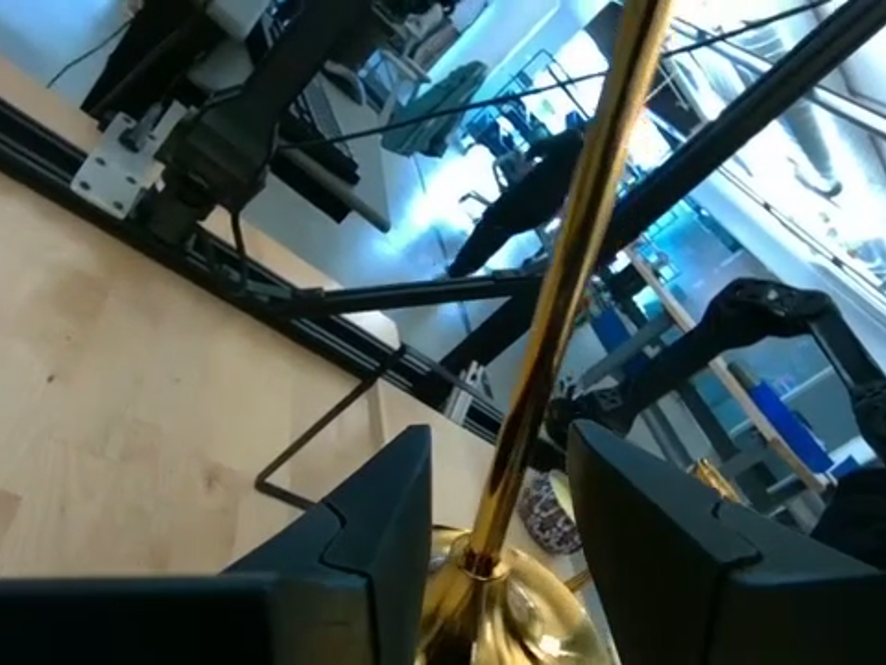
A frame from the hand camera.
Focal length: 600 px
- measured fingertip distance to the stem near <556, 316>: 31 mm
